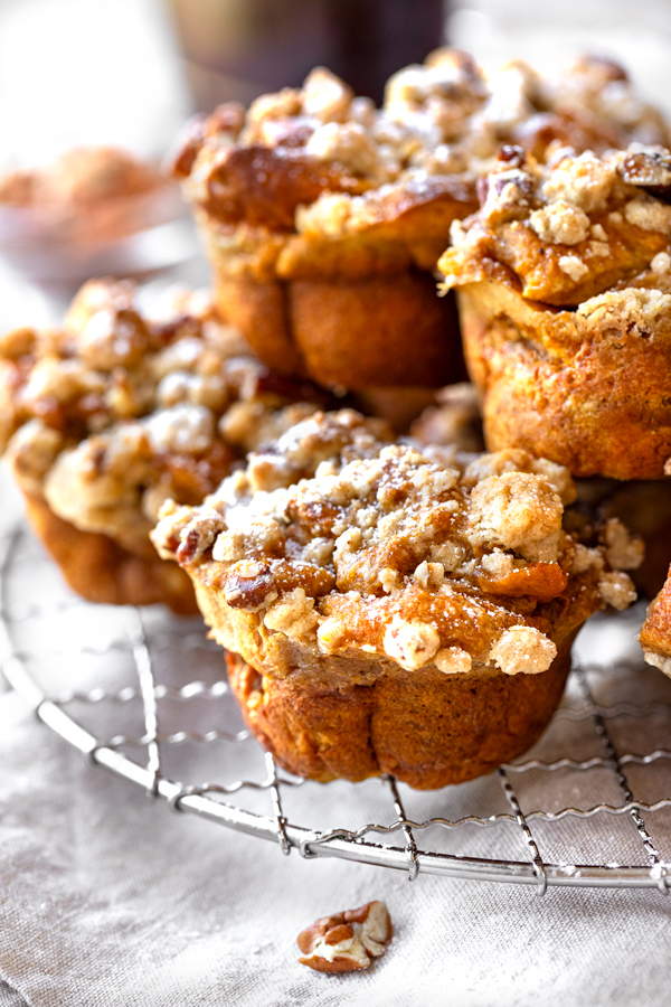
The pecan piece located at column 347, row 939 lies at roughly 10 inches from the camera.
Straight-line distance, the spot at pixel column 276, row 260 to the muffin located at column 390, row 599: 3 inches.
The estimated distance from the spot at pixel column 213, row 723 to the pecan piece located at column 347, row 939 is 3 inches.
